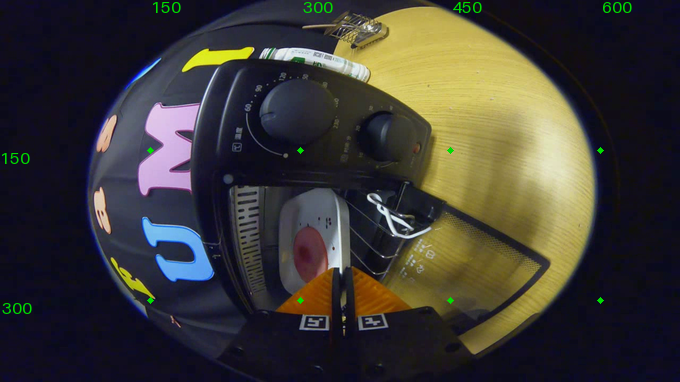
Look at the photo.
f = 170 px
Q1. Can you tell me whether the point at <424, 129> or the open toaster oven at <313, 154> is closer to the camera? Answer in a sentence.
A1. That would be the open toaster oven at <313, 154>.

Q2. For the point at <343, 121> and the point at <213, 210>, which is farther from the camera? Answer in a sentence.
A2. That would be the point at <343, 121>.

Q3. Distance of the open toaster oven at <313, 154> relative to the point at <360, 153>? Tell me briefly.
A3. Best guess: 3.3 centimetres.

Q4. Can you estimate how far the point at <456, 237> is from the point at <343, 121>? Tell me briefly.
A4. Roughly 16.0 centimetres.

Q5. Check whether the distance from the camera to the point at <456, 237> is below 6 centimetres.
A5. No.

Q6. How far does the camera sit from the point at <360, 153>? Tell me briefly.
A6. Somewhere near 10.9 centimetres.

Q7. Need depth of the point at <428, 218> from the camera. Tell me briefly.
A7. Estimated at 13.9 centimetres.

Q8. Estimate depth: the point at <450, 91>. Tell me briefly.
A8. 13.1 centimetres from the camera.

